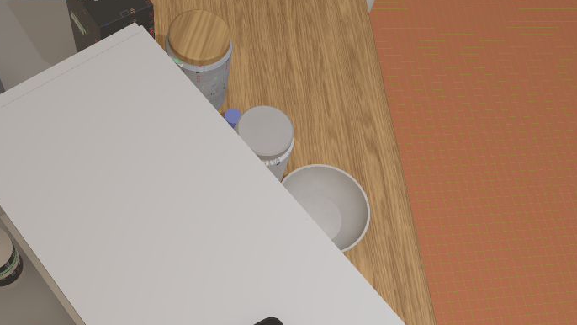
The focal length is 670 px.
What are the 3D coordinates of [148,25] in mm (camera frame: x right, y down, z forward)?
(-164, -160, 776)

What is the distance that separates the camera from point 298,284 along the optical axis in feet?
1.899

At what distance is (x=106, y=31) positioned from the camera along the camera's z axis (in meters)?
0.737

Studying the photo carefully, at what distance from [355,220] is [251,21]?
0.334 metres

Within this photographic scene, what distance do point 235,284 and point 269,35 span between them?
477 millimetres

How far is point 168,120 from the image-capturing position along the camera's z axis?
0.630 meters

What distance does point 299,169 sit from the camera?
82.0 cm

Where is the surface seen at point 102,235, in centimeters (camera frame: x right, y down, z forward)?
(-16.0, 6.2, 57.1)

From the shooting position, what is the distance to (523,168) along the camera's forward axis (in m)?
1.710

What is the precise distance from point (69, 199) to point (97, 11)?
251mm

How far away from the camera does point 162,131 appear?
62.4cm

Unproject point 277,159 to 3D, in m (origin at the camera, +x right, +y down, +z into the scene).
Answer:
(-0.012, -0.003, 0.734)

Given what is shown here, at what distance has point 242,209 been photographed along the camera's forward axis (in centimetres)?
60.2

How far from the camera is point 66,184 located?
0.586m

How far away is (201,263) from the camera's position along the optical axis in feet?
1.882
